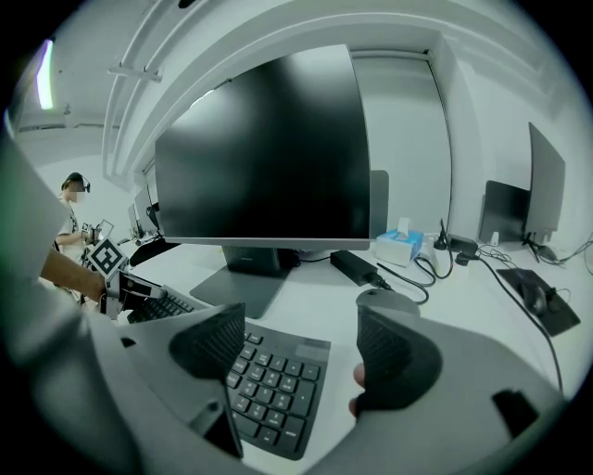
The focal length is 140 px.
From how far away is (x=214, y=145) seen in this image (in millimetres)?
207

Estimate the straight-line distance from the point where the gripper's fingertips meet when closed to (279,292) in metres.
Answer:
0.20

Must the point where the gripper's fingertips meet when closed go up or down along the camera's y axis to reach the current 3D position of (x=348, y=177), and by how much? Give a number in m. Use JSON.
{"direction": "up", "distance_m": 0.127}

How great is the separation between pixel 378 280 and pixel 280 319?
205 mm

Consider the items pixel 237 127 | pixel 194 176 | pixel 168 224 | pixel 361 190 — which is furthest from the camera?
pixel 168 224

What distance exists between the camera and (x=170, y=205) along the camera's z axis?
0.968ft

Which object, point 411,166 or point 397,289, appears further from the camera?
point 411,166

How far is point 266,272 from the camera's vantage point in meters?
0.34

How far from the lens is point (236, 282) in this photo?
31.6 cm

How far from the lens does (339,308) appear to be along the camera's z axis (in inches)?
9.06

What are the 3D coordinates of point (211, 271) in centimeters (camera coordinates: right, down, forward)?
(-27.2, 11.0, 39.3)

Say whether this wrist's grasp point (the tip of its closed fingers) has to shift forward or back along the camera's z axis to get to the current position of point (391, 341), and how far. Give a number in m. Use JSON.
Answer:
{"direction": "back", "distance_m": 0.057}

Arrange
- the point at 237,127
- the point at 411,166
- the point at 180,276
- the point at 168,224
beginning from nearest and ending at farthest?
the point at 237,127 → the point at 168,224 → the point at 180,276 → the point at 411,166

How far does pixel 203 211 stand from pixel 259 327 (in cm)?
24.3

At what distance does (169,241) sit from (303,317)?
435mm

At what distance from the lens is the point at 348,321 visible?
0.20 metres

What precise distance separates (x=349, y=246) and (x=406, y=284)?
7.93 inches

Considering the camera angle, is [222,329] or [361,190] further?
[361,190]

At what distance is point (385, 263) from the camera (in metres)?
0.34

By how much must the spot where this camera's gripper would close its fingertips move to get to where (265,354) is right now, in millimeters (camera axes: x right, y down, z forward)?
(-34, 94, 35)

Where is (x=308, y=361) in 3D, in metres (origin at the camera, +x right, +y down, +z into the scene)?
(0.011, 0.146, 0.132)

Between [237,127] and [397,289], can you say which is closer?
[237,127]

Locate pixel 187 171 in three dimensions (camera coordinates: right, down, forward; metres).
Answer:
(-0.242, -0.142, 0.243)

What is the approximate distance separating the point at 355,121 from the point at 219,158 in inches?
8.81

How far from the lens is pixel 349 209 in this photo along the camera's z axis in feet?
0.57

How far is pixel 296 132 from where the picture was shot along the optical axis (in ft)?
0.54

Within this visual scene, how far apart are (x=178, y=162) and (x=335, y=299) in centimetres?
46.1
